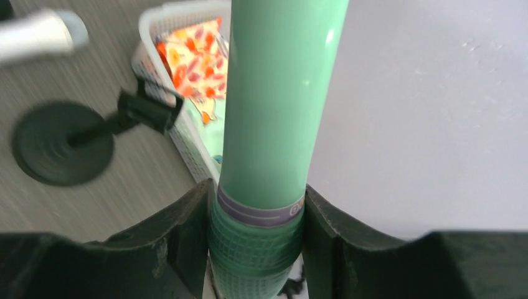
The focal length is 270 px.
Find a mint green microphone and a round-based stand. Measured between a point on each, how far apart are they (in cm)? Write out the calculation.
Mint green microphone: pixel (284, 30), depth ≈ 7.0 cm
Round-based stand: pixel (61, 164), depth ≈ 32.9 cm
Difference in the image plane ≈ 25.6 cm
Depth difference = 32.9 - 7.0 = 25.9 cm
Distance = √(difference in the image plane² + depth difference²) = √(25.6² + 25.9²) = 36.4 cm
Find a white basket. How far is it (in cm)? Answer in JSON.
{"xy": [175, 15], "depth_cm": 40.1}
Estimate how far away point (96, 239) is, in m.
0.364
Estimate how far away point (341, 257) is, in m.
0.063
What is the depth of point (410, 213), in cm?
66.7
